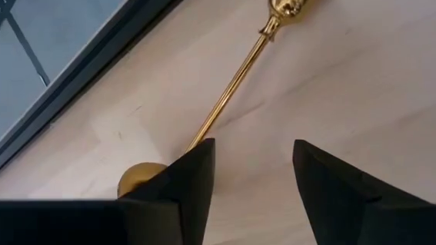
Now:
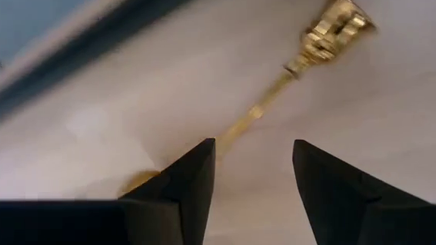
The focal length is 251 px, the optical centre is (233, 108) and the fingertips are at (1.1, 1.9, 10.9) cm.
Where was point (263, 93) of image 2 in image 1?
[245, 64]
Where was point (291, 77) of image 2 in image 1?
[266, 41]
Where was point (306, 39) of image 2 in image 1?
[274, 1]
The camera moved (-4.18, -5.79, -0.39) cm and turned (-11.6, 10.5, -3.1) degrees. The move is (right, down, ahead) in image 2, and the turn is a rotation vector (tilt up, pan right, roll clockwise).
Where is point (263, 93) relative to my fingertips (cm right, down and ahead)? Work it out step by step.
In image 1: (245, 64)
Lens distortion: small
Without the rotation = (245, 64) rotated by (11.6, -10.5, 3.1) degrees = (202, 8)
Disparity in y = 8 - 93 = -85 px
Pixels from centre = 8 - 108 = -100 px
Depth = (focal length * move down - pixels from centre * move ahead) / disparity = (251 * (-5.79) - (-100) * (-0.39)) / (-85) = (-1453.29 - 39) / (-85) = -1492.29 / (-85) = 17.6 cm
Right of the camera = (x - centre x) * depth / focal length = (263 - 233) * 17.6 / 251 = 2.1 cm
Down from the camera = (y - centre y) * depth / focal length = (93 - 108) * 17.6 / 251 = -1.1 cm
From the fingertips = (right, down, depth) - fingertips = (2.1, -1.1, 17.6) - (1.1, 1.9, 10.9) = (1.0, -3.0, 6.7) cm
Between the fingers? no
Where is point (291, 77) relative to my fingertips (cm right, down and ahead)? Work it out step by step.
In image 1: (266, 41)
Lens distortion: small
Without the rotation = (266, 41) rotated by (11.6, -10.5, 3.1) degrees = (226, -16)
Disparity in y = -16 - 77 = -93 px
Pixels from centre = -16 - 108 = -124 px
Depth = (focal length * move down - pixels from centre * move ahead) / disparity = (251 * (-5.79) - (-124) * (-0.39)) / (-93) = (-1453.29 - 48.36) / (-93) = -1501.65 / (-93) = 16.1 cm
Right of the camera = (x - centre x) * depth / focal length = (291 - 233) * 16.1 / 251 = 3.7 cm
Down from the camera = (y - centre y) * depth / focal length = (77 - 108) * 16.1 / 251 = -2.0 cm
From the fingertips = (right, down, depth) - fingertips = (3.7, -2.0, 16.1) - (1.1, 1.9, 10.9) = (2.6, -3.9, 5.2) cm
Between the fingers? no
